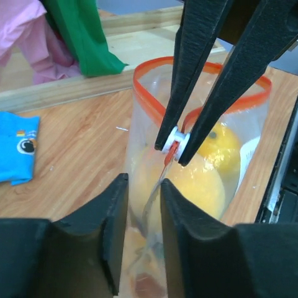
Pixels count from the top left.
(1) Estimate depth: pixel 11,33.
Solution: ~350 mm
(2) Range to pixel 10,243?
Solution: ~32 mm
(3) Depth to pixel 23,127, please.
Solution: ~483 mm
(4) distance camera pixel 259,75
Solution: ~98 mm
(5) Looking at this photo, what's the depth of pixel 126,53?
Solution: ~641 mm
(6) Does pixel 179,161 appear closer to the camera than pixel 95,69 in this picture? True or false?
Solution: true
